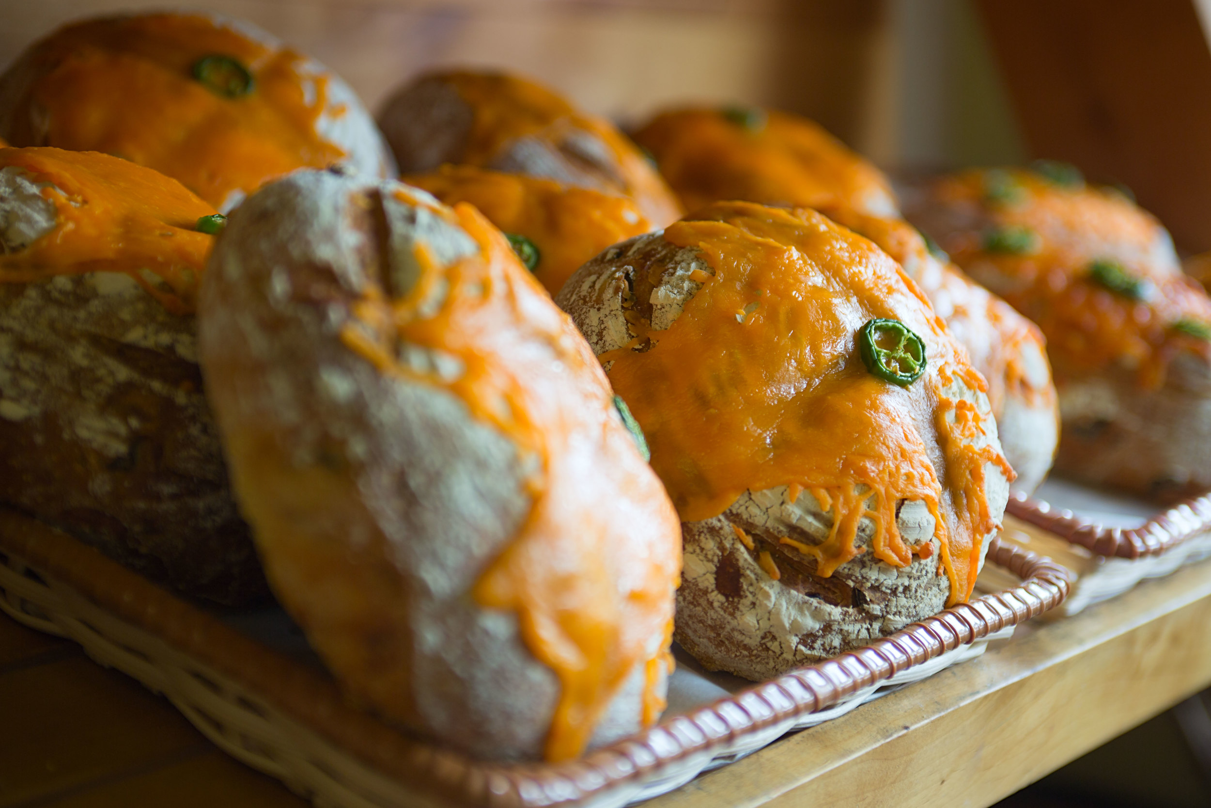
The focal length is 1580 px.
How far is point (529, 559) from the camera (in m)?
0.508
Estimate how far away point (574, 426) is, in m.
0.535
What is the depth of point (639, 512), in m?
0.550
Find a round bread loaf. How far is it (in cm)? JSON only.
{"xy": [437, 471], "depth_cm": 50.0}
